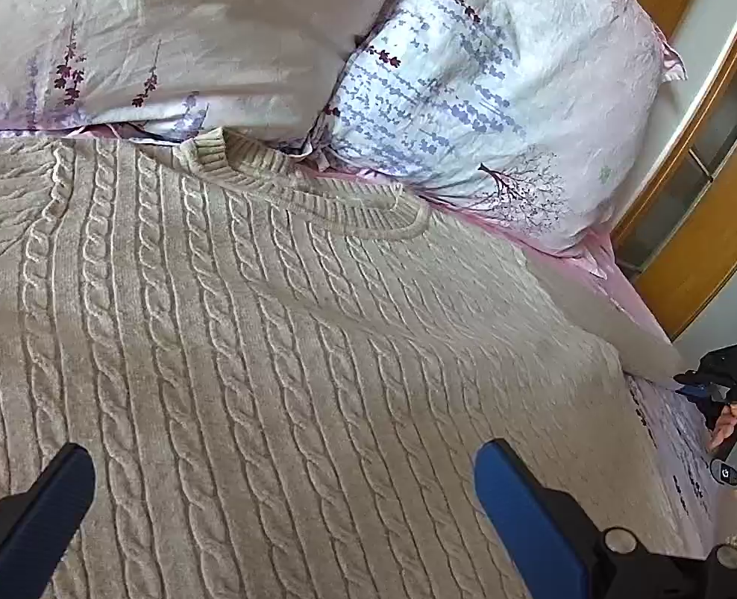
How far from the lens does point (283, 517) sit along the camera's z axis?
0.155 m

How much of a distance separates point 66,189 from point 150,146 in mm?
82

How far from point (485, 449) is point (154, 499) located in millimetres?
111

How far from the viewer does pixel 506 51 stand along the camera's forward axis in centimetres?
36.1

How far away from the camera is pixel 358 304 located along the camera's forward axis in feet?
0.907

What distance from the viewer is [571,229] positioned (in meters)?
0.485

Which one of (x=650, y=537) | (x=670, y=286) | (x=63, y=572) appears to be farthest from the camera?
(x=670, y=286)

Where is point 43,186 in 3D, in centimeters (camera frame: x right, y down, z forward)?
(-18.7, -7.0, 21.4)

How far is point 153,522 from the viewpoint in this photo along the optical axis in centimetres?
12.9

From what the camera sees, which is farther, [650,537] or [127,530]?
[650,537]

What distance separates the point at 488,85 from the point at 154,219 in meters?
0.304

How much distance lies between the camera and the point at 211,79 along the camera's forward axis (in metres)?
0.273

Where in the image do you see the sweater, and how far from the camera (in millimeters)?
(259, 400), 190 millimeters

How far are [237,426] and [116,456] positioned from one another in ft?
0.170

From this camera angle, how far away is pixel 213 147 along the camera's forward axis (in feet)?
1.008

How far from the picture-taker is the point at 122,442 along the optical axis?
143 mm

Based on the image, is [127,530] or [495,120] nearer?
[127,530]

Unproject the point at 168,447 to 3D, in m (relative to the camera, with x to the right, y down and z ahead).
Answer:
(-0.073, 0.055, 0.151)
